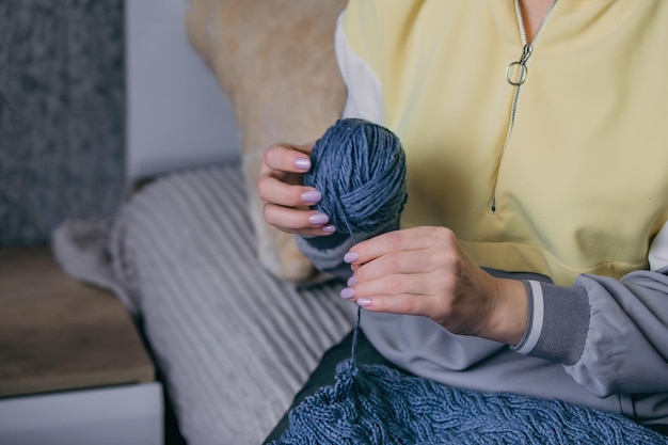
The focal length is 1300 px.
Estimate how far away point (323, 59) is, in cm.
153.8
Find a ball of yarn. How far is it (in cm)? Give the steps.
Location: (359, 176)
Endpoints: (349, 118), (368, 233)
Span in the image = sqrt((368 - 349)^2 + (233 - 118)^2) = 117 px
True span: about 10.4 cm
Distance from the camera = focal length * true span / span in the image = 1300 * 10.4 / 117 = 115.6 cm
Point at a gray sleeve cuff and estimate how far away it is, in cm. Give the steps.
Location: (555, 322)
Endpoints: (554, 361), (557, 286)
Span in the image = sqrt((557 - 554)^2 + (361 - 286)^2) = 75 px
True span: about 6.6 cm
Distance from the camera = focal length * true span / span in the image = 1300 * 6.6 / 75 = 114.4 cm
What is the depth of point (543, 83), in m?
1.203
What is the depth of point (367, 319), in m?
1.340
